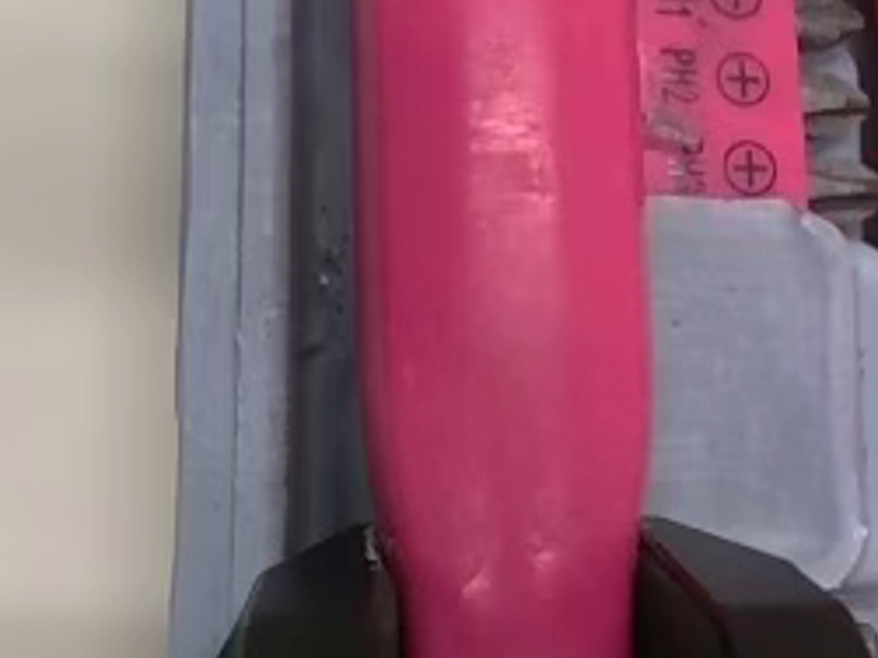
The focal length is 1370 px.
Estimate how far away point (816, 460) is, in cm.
10.6
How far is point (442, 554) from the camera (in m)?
0.089
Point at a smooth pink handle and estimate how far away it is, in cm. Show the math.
Pixel: (498, 204)
Edges: (362, 271), (642, 261)
Apparent size = √((642 - 362)² + (271 - 261)²) = 280 px
Actual size ≈ 1.9 cm
Distance from the camera = focal length · actual size / apparent size = 1370 · 1.9 / 280 = 9.3 cm
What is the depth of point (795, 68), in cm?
11.3
